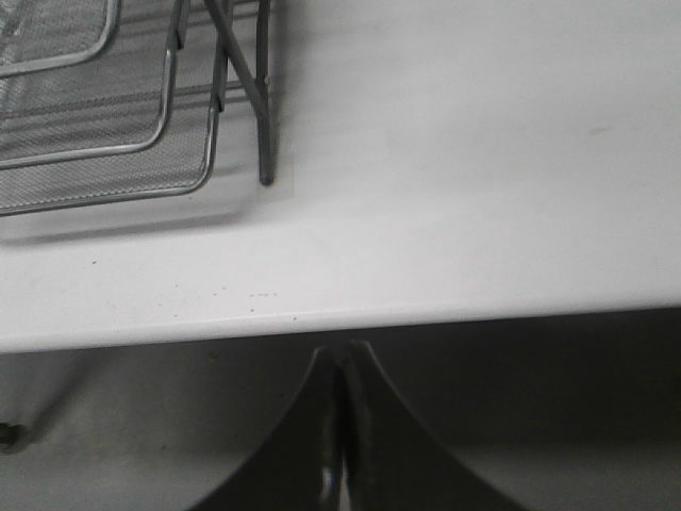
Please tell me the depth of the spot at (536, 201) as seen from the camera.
Roughly 35.5 centimeters.
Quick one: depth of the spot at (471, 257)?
Roughly 34.9 centimeters.
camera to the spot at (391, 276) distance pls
Roughly 35.7 centimeters.
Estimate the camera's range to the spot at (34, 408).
Roughly 122.3 centimeters.
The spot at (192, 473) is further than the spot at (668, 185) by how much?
Roughly 74.5 centimeters.
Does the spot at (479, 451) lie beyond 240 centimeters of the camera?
No.
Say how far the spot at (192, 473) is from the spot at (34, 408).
Roughly 43.5 centimeters.
